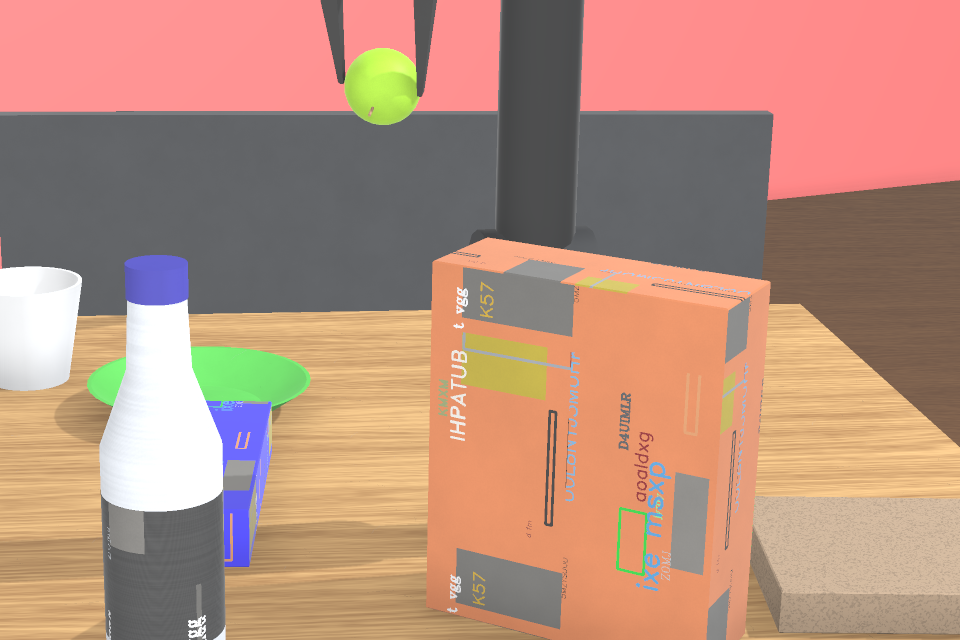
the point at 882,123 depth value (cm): 546
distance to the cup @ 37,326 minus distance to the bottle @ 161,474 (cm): 50
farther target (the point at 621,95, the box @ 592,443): point at 621,95
